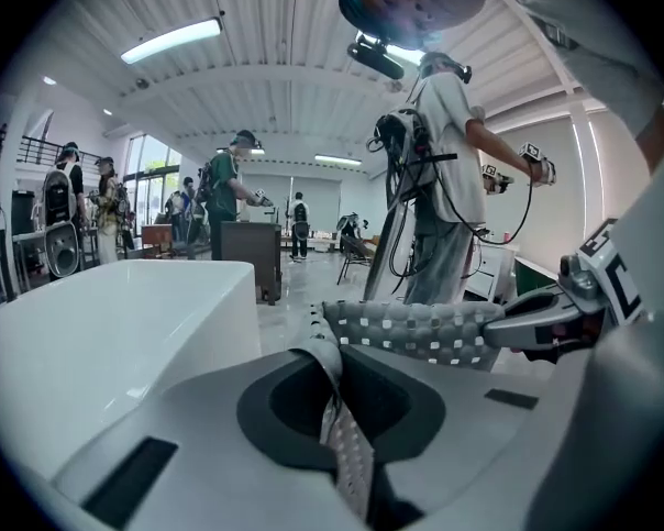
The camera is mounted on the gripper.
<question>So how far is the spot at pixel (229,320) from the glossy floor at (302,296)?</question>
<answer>roughly 4.8 feet</answer>
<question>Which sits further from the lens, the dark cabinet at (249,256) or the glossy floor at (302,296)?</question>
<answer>the glossy floor</answer>
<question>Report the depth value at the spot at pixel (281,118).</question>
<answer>roughly 8.3 feet</answer>
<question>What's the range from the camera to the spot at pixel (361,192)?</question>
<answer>roughly 16.0 feet</answer>
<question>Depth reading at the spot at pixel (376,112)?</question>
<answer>roughly 7.4 feet</answer>
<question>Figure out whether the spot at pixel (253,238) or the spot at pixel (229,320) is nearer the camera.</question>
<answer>the spot at pixel (229,320)</answer>
